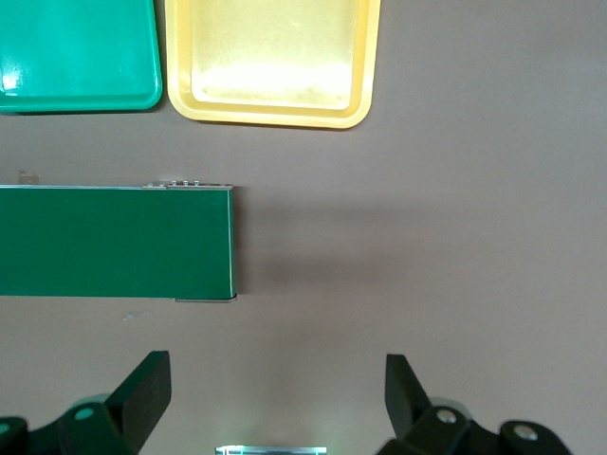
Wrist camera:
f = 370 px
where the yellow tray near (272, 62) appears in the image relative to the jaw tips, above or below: above
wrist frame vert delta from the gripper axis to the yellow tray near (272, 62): up: 245 millimeters
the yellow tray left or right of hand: left
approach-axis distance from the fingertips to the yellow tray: 358 millimeters
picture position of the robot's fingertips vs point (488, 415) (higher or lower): higher
